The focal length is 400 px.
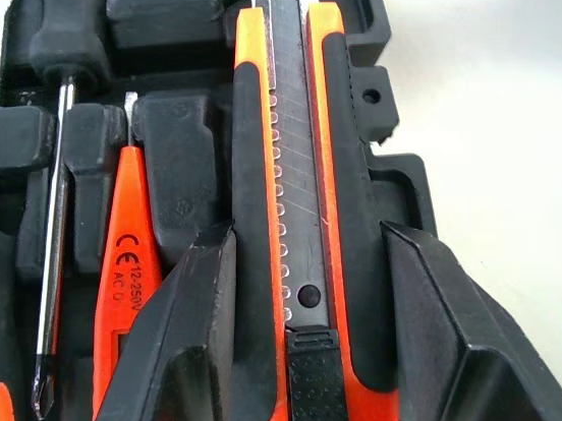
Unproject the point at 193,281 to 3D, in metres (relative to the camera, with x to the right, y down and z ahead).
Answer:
(-0.015, 0.012, 0.070)

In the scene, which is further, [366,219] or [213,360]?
[366,219]

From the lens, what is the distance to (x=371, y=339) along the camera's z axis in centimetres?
8.3

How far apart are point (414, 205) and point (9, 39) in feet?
0.440

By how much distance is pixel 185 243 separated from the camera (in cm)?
10.2

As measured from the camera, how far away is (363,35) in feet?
0.389

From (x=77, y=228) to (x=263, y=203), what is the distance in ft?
0.168

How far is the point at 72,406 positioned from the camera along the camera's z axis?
96 mm

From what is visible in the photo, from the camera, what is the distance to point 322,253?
0.092 metres

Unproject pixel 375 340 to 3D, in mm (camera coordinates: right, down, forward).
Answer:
(20, 27, 83)

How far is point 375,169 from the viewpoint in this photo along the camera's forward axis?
110 mm

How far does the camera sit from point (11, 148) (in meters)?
0.107

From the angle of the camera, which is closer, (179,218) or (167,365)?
(167,365)

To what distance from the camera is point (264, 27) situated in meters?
0.105

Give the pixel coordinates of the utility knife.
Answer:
(291, 202)

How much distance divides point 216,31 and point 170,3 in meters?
0.016

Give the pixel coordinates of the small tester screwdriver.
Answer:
(126, 242)

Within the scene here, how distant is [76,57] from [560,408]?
0.135m

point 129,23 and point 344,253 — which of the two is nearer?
point 344,253
